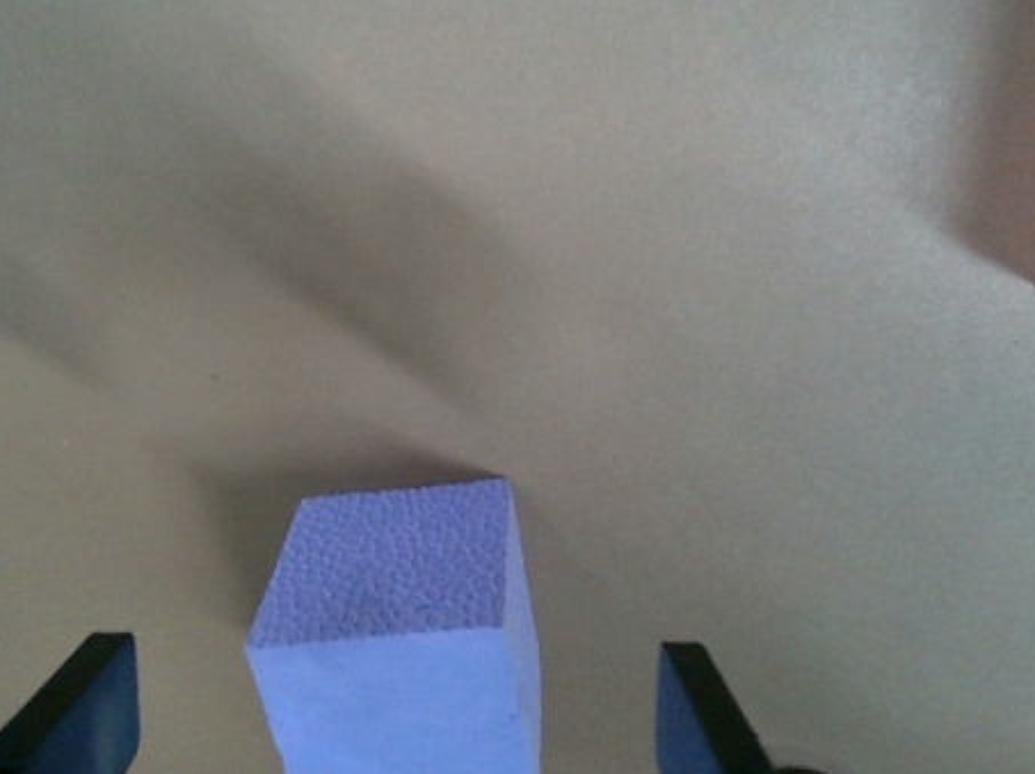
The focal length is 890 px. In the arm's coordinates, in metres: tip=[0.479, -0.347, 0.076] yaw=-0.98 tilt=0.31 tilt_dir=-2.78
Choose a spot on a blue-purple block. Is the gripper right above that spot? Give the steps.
Blue-purple block: at (394, 647)
Where the gripper would land: (437, 459)
Error right in the image ≈ -0.006 m
Error up in the image ≈ -0.016 m
Image right, in the arm's axes = (cos(yaw), sin(yaw)) = (cos(-0.98), sin(-0.98)) = (0.557, -0.830)
Image up, in the arm's axes = (-sin(yaw), cos(yaw)) = (0.830, 0.557)
Move = error right · image right + error up · image up = -0.006 · (0.557, -0.830) + (-0.016) · (0.830, 0.557) = (-0.017, -0.004) m
New position = tip + move = (0.479, -0.347) + (-0.017, -0.004) = (0.462, -0.351) m
Distance to move = √((-0.017)² + (-0.004)²) = 0.017 m
Lined up (within 0.02 m)? 0.017 < 0.02, so yes
